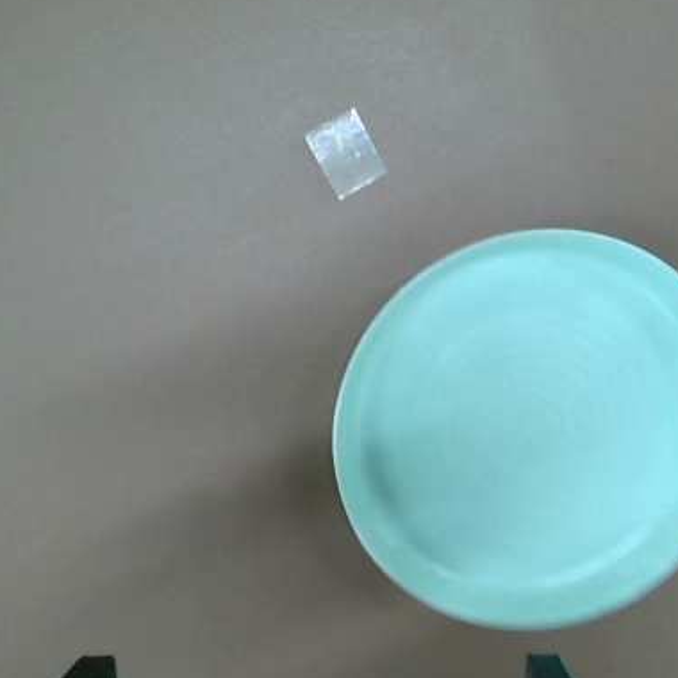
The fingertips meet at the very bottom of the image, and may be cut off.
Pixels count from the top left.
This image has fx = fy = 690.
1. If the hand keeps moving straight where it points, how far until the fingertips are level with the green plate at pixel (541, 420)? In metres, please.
0.156 metres.
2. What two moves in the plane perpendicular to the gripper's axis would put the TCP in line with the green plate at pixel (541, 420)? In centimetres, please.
It's 9.0 centimetres right and 4.4 centimetres up.
